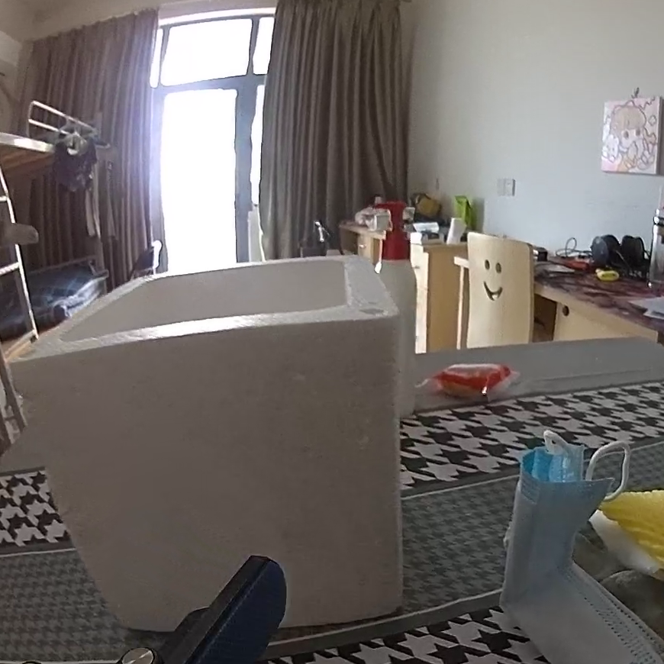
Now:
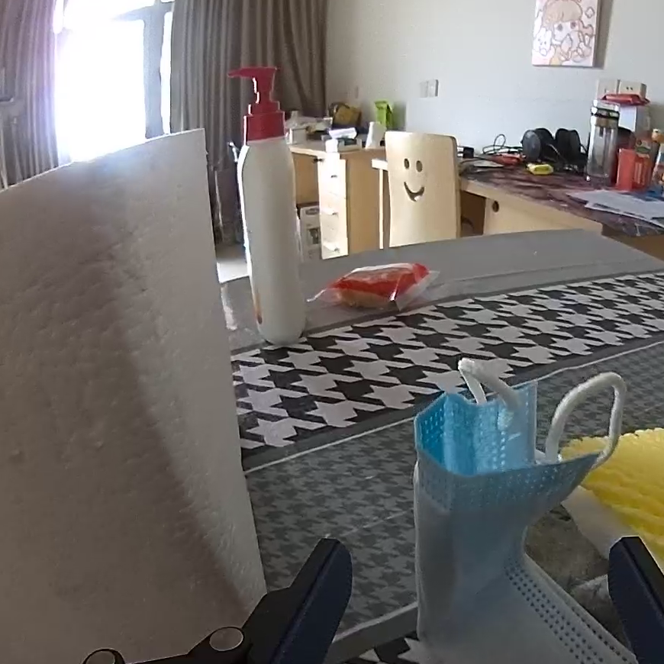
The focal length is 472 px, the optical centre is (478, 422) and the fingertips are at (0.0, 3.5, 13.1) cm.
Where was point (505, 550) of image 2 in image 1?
[559, 552]
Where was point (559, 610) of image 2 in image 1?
[592, 590]
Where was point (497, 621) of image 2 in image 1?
[552, 595]
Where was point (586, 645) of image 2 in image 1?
[609, 610]
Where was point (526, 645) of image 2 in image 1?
[570, 609]
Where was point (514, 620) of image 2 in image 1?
[562, 594]
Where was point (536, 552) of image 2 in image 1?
[579, 561]
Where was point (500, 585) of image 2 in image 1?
[554, 575]
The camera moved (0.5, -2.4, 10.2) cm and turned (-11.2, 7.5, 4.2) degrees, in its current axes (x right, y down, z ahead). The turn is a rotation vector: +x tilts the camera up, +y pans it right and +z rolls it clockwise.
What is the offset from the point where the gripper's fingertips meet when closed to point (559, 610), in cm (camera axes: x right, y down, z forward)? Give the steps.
In image 1: (592, 590)
Lens distortion: large, but it mostly cancels out here
Without the rotation = (592, 590) rotated by (11.2, -7.5, -4.2) degrees = (532, 483)
Shift in y = 483 - 610 = -127 px
Pixels from centre = 483 - 422 = 61 px
Depth = (focal length * move down - pixels from centre * move ahead) / shift = (472 * (-2.4) - 61 * 10.2) / (-127) = (-1132.8 - 622.2) / (-127) = -1755 / (-127) = 13.8 cm
Right of the camera: about 2.5 cm
Down from the camera: about 5.9 cm
From the fingertips = (right, down, depth) - fingertips = (2.5, 5.9, 13.8) - (0.0, 3.5, 13.1) = (2.5, 2.4, 0.7) cm
Between the fingers? no
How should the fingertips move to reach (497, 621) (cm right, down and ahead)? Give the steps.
In image 1: (552, 595)
Lens distortion: small
Without the rotation = (552, 595) rotated by (11.2, -7.5, -4.2) degrees = (496, 491)
Shift in y = 491 - 621 = -130 px
Pixels from centre = 491 - 422 = 69 px
Depth = (focal length * move down - pixels from centre * move ahead) / shift = (472 * (-2.4) - 69 * 10.2) / (-130) = (-1132.8 - 703.8) / (-130) = -1836.6 / (-130) = 14.1 cm
Right of the camera: about 0.6 cm
Down from the camera: about 6.4 cm
From the fingertips = (right, down, depth) - fingertips = (0.6, 6.4, 14.1) - (0.0, 3.5, 13.1) = (0.6, 2.9, 1.0) cm
Between the fingers? no
